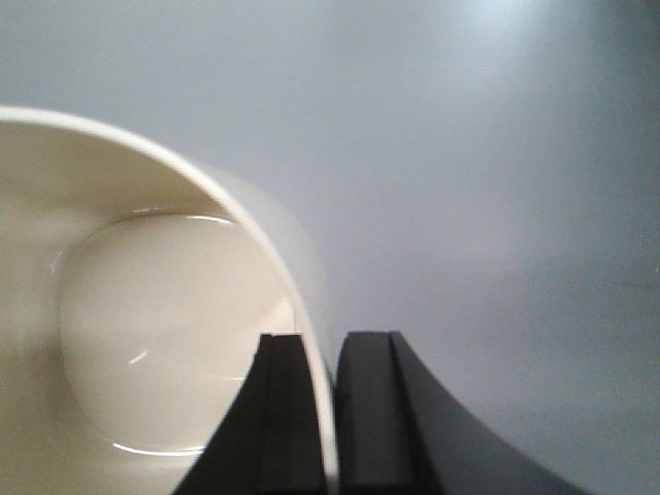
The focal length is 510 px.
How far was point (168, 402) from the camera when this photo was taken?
0.543 feet

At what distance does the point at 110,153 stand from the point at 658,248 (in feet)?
3.893

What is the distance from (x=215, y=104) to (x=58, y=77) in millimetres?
470

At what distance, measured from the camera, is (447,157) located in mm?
1209

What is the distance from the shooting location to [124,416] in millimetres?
163

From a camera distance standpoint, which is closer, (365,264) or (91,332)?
(91,332)

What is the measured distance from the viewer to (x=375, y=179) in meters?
1.189

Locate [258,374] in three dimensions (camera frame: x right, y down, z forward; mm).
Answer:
(-14, 28, 98)

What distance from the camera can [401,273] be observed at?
107.0 centimetres

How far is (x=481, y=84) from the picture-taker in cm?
132.0

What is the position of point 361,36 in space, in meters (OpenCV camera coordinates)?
(0.090, -0.545, 1.437)

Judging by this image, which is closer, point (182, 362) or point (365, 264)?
point (182, 362)

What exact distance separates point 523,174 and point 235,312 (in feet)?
3.668

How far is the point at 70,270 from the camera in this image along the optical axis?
16.6 cm

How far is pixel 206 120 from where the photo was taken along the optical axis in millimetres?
1315

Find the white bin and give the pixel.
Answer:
(135, 329)

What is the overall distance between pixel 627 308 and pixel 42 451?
109.6 cm

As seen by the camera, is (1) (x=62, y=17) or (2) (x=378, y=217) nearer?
(2) (x=378, y=217)
